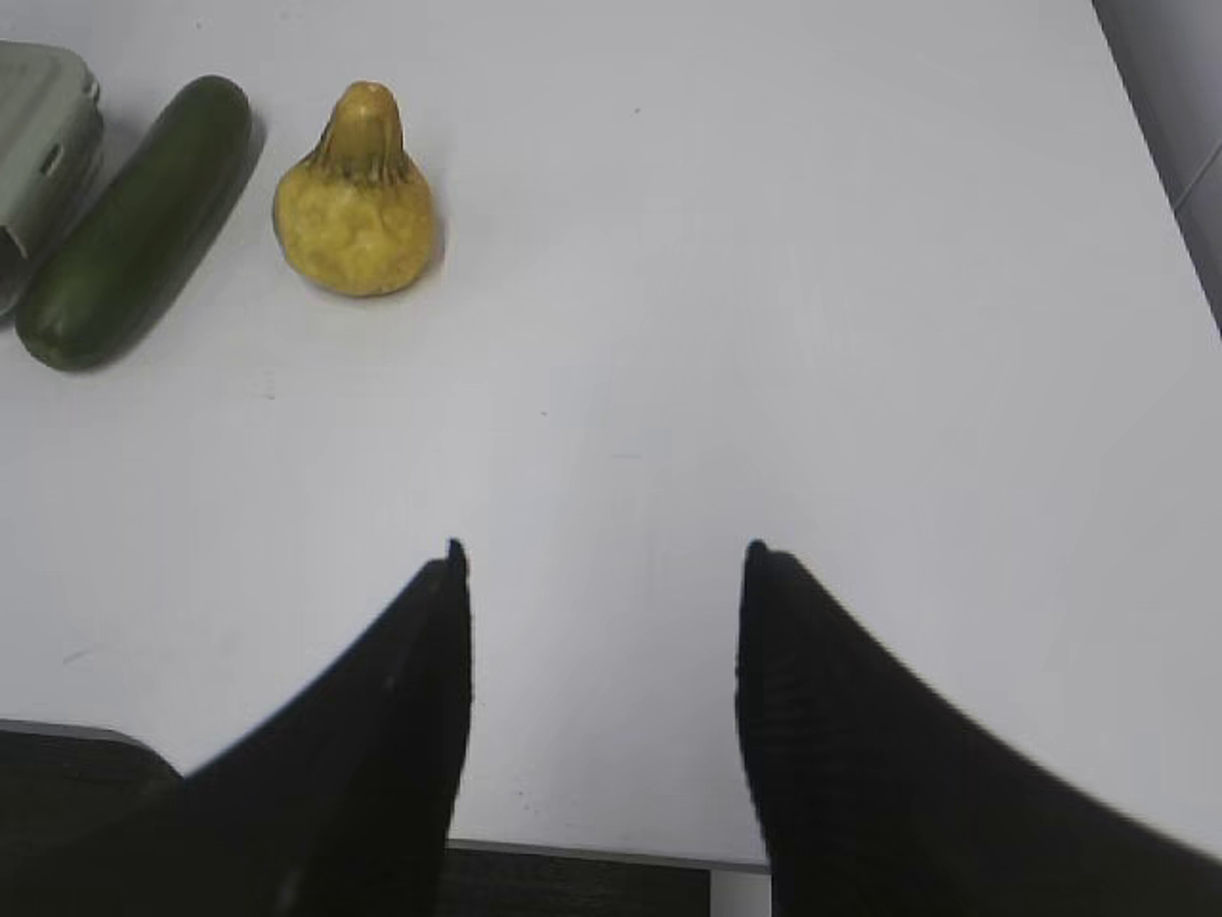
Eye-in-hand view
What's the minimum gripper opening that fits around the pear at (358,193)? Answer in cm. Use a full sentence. The pear at (358,193) measures 6.4 cm across.
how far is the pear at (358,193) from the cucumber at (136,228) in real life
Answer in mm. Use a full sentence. In the real scene, the cucumber at (136,228) and the pear at (358,193) are separated by 97 mm, point to point.
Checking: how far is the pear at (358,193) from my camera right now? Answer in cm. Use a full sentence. The distance from the camera to the pear at (358,193) is 38.4 cm.
